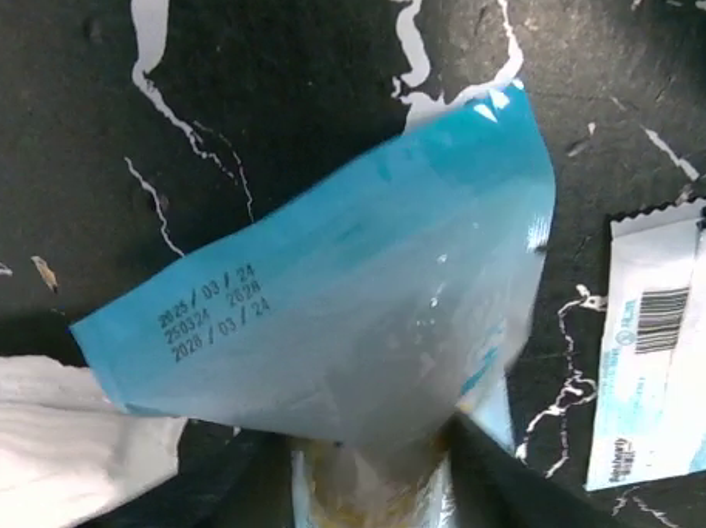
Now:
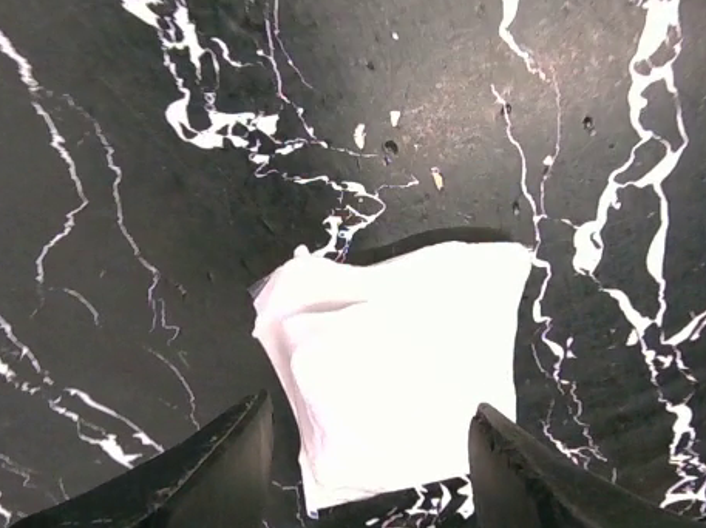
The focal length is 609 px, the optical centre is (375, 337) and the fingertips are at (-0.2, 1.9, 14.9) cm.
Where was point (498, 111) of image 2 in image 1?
[144, 201]
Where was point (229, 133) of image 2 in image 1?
out of view
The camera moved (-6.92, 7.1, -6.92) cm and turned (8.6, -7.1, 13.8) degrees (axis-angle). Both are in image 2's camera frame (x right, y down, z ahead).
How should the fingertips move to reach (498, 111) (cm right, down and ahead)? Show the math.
Same point in image 1: (144, 201)
Lens distortion: small
Without the rotation = (144, 201) rotated by (-8.6, 7.1, -13.8) degrees = (216, 344)
Shift in x = 216 − 498 = -282 px
Pixels from centre = 216 − 375 = -159 px
Depth = (focal length × move right − pixels from centre × move ahead) / shift = (609 × (-6.92) − (-159) × (-6.92)) / (-282) = (-4214.28 − 1100.28) / (-282) = -5314.56 / (-282) = 18.8 cm
Right of the camera = (x − centre x) × depth / focal length = (498 − 375) × 18.8 / 609 = 3.8 cm
Down from the camera = (y − centre y) × depth / focal length = (111 − 337) × 18.8 / 609 = -7.0 cm
From the fingertips = (right, down, depth) − fingertips = (3.8, -7.0, 18.8) − (-0.2, 1.9, 14.9) = (4.0, -8.9, 3.9) cm
Between the fingers? no
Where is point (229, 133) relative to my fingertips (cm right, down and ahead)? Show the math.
Same point in image 1: out of view, so can't triangulate
Depth by eye ≈ 17.8 cm
Right of the camera = (x − centre x) × depth / focal length = (229 − 375) × 17.8 / 609 = -4.3 cm
Down from the camera = (y − centre y) × depth / focal length = (133 − 337) × 17.8 / 609 = -6.0 cm
From the fingertips = (right, down, depth) − fingertips = (-4.3, -6.0, 17.8) − (-0.2, 1.9, 14.9) = (-4.1, -7.9, 2.9) cm
Between the fingers? no
